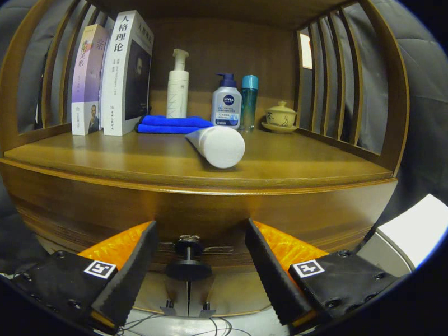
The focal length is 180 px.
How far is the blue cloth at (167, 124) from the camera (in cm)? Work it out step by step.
Real span ≈ 12.9 cm
Endpoints: (139, 124), (211, 126)
Apparent span = √((211 - 139)² + (126 - 124)²) = 72 px
Depth = focal length · real span / apparent span = 180 · 12.9 / 72 = 32.2 cm
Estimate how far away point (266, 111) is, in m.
0.408
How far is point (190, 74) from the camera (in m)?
0.436
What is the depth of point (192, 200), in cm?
13.4
